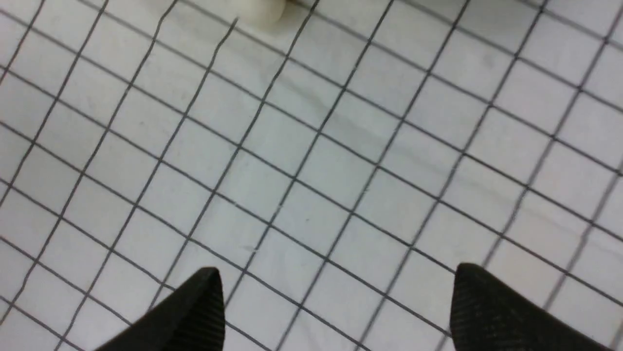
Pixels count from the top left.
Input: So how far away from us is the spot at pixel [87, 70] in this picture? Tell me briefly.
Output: About 34.1 centimeters.
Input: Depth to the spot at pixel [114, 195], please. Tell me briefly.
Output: Depth: 33.5 centimeters.
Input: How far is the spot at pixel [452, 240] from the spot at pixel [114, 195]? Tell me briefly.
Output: Looks like 25.1 centimeters.
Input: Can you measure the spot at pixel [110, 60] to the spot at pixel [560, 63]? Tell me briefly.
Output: About 32.9 centimeters apart.
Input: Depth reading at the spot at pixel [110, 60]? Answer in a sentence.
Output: Its depth is about 34.0 centimeters.
